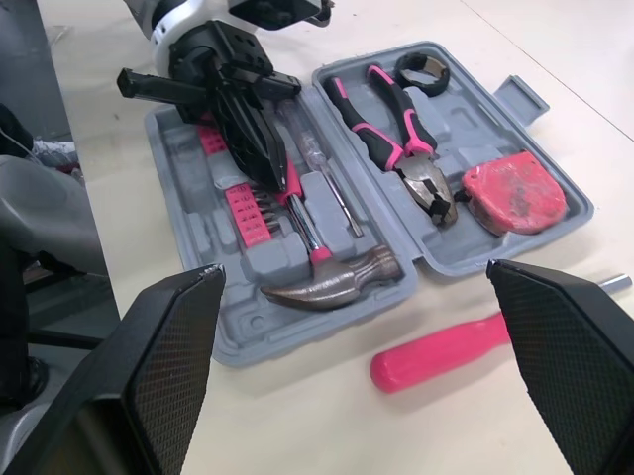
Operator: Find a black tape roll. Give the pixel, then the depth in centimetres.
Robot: (426,72), 33 centimeters
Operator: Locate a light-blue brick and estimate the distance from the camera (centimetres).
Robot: The camera can't see the light-blue brick from here.
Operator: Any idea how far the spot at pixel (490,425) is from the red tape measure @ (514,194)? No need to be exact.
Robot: My estimate is 14 centimeters.
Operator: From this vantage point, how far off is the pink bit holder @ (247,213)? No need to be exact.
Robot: It's roughly 24 centimeters from the lens.
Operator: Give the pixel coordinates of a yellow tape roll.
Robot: I can't see the yellow tape roll here.
